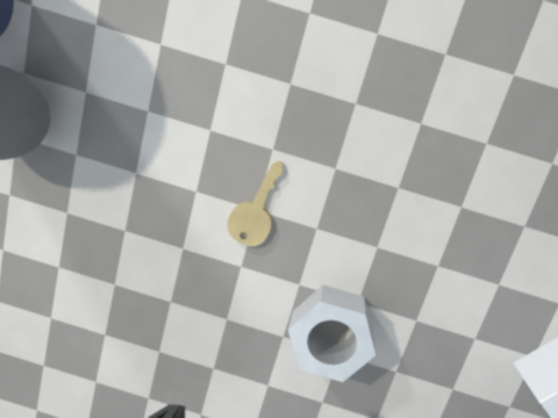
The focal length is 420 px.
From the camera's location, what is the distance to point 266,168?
0.209 m

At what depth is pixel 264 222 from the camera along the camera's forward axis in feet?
0.696

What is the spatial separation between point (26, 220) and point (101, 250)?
43 millimetres

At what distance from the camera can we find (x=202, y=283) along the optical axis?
0.229 m

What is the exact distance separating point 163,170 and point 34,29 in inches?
3.50

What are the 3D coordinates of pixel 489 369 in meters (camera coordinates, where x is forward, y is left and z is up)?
(0.215, -0.112, -0.086)

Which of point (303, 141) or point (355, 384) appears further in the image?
point (355, 384)

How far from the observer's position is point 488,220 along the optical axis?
19.8 cm

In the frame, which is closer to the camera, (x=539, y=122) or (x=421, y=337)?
(x=539, y=122)

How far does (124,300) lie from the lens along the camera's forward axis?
0.784 ft

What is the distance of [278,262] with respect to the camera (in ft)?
0.721

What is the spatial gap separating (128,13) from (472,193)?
0.603 ft

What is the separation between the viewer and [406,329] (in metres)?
0.217

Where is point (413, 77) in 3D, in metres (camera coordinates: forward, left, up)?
(0.189, -0.062, 0.061)

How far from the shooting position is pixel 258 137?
207 millimetres

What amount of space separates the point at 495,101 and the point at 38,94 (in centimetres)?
20.8

